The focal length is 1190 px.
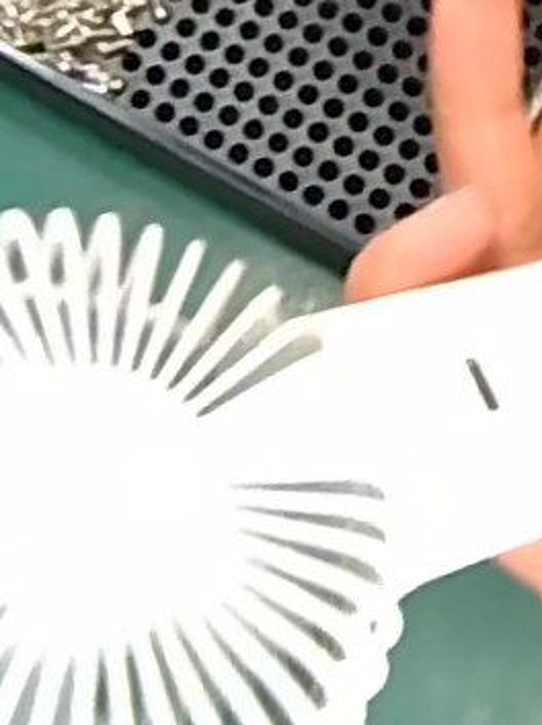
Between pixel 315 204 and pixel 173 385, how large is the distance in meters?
0.108

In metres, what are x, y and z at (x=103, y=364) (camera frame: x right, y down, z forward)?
(-0.019, 0.000, 0.140)

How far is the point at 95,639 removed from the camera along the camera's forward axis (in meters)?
0.135

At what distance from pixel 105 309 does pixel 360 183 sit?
0.108 m

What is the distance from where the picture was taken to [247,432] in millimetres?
142

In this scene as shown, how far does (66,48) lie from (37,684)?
0.504 feet

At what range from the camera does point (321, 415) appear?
0.147 metres

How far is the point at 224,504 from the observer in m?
0.138

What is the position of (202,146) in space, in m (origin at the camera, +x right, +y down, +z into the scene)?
(-0.014, -0.045, 0.247)

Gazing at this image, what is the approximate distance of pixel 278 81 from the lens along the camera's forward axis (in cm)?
24.7

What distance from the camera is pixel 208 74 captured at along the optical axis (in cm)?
24.9

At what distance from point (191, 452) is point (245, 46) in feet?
0.442

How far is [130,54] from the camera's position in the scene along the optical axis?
251mm

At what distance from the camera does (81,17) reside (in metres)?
0.252

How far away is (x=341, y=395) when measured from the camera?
150mm

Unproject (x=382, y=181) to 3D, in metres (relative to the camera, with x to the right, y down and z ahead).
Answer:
(0.023, -0.037, 0.242)
